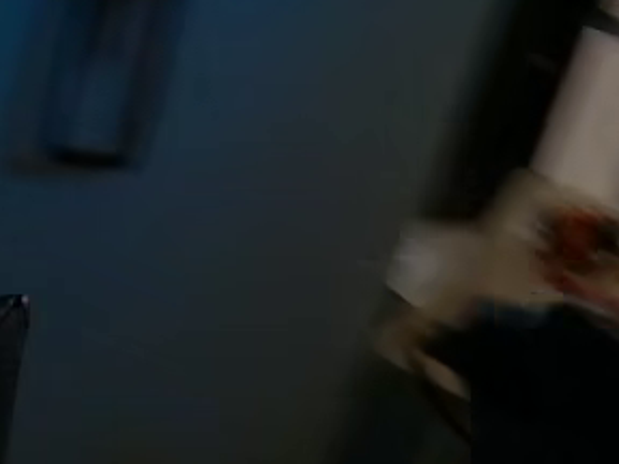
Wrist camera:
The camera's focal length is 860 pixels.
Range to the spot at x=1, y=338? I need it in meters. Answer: 0.093 m
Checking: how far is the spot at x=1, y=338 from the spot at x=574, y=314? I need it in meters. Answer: 0.067 m
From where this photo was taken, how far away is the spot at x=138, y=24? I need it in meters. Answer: 0.408 m
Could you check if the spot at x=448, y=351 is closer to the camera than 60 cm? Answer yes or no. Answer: yes
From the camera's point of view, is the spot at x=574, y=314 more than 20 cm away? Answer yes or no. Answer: no
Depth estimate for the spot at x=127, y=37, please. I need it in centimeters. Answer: 40.7 cm
